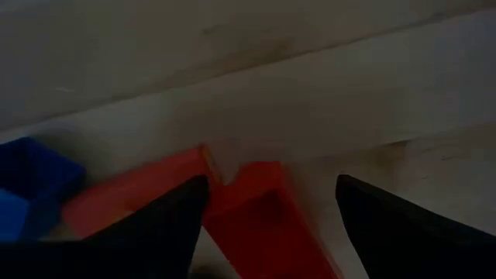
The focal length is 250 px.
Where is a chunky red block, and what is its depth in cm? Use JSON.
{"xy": [253, 222], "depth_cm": 9.8}
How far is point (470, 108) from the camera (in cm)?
10.0
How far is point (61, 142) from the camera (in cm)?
11.8
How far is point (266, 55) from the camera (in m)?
0.10
